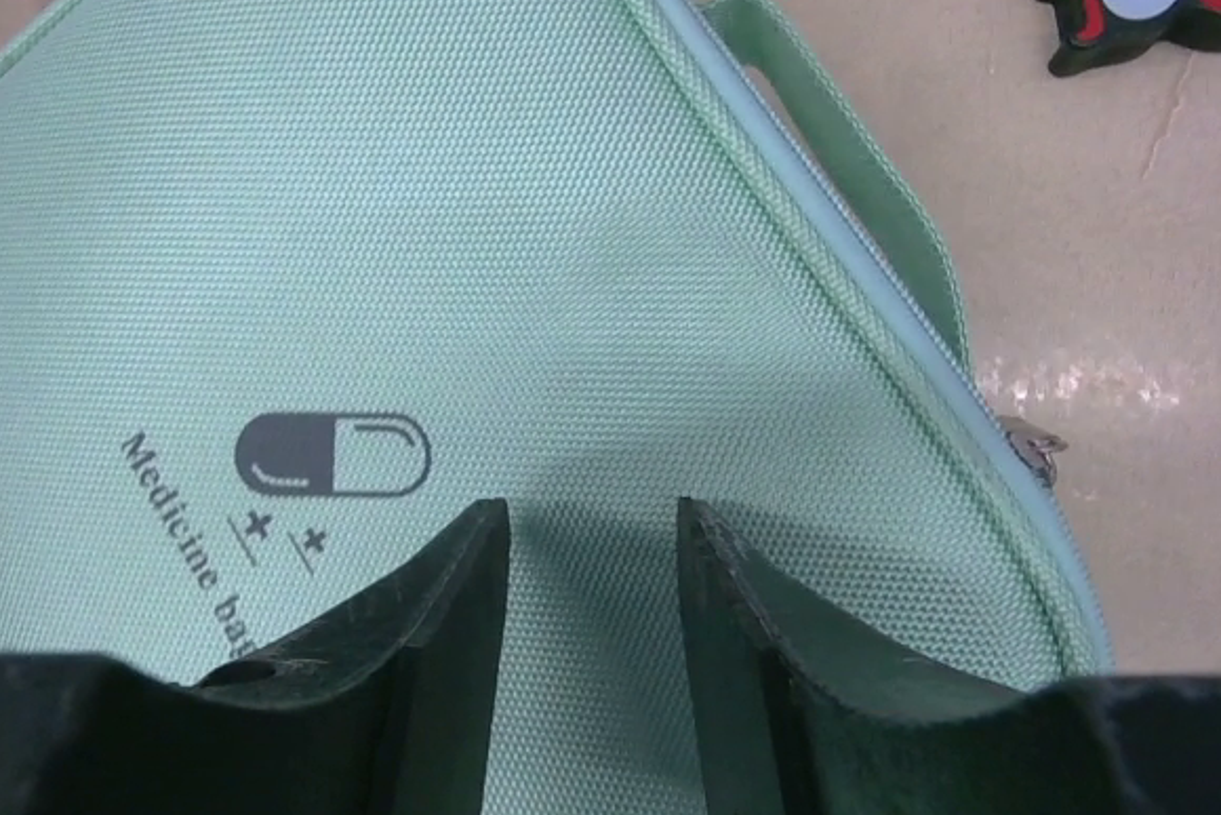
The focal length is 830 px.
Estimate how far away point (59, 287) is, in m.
0.177
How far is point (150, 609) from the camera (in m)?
0.170
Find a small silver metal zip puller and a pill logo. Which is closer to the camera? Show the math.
Small silver metal zip puller: at (1041, 443), depth ≈ 21.6 cm
Pill logo: at (289, 453), depth ≈ 16.3 cm
Comparison: 16.3 < 21.6
Closer: pill logo
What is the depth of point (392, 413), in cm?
15.9
